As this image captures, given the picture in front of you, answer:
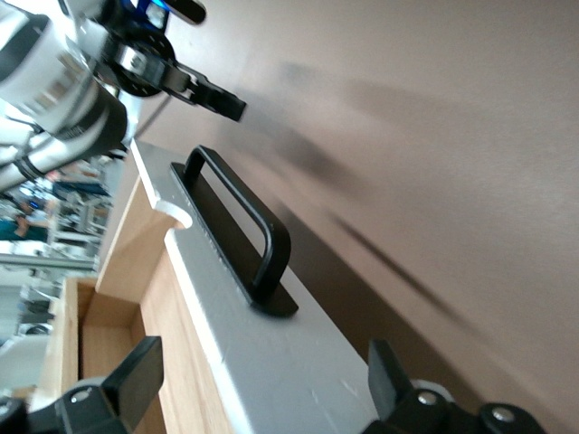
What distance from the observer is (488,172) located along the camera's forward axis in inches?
9.27

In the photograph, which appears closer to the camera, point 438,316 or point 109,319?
point 438,316

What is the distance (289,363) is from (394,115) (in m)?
0.241

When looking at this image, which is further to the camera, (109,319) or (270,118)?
(270,118)

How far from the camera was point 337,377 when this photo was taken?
0.149m

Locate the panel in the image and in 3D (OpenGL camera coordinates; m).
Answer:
[271,362], at (-0.008, -0.060, -0.145)

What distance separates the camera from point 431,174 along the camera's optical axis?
270mm

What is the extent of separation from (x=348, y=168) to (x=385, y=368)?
0.245 metres

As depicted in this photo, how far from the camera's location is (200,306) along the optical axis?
160 mm

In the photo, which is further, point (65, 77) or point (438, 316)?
point (65, 77)

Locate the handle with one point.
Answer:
[240, 217]

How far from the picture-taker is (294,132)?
43.2 centimetres

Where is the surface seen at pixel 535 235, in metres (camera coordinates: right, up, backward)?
(0.145, -0.010, -0.207)

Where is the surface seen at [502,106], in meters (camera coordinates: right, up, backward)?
(0.143, 0.076, -0.235)

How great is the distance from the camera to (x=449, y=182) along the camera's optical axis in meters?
0.257

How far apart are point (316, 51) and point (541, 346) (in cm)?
37.7

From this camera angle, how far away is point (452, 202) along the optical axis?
9.93 inches

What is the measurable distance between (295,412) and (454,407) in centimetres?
5.4

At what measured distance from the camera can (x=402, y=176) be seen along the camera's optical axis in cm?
29.2
